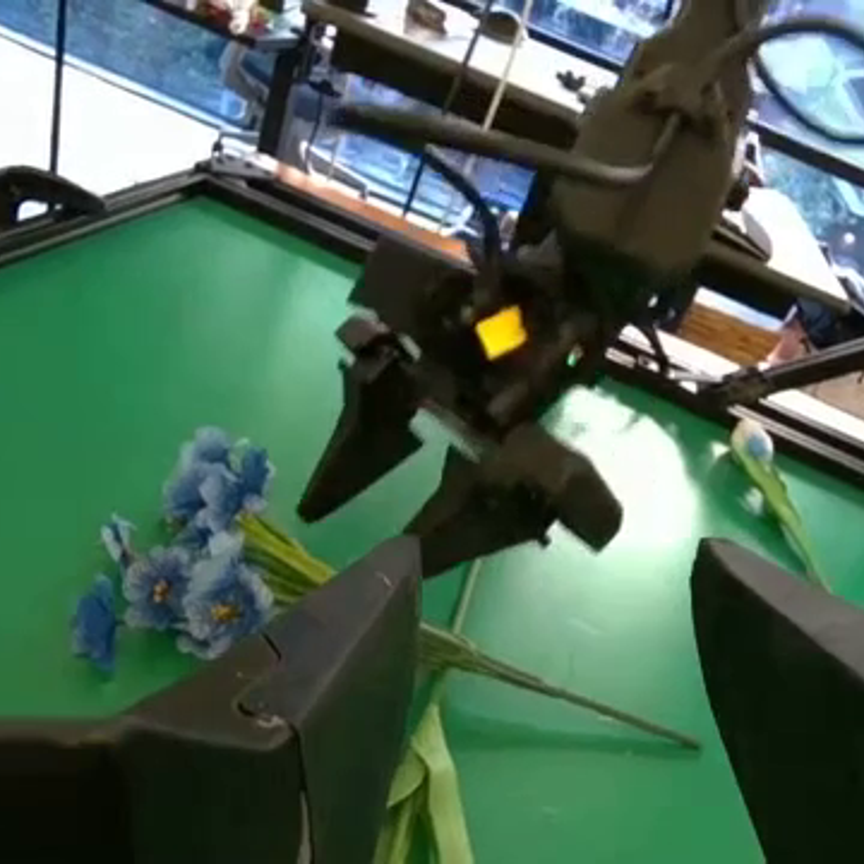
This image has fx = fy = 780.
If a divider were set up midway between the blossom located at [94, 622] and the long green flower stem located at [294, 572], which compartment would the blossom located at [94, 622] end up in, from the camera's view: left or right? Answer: left
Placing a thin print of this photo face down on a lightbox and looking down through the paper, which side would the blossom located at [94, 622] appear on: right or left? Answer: right
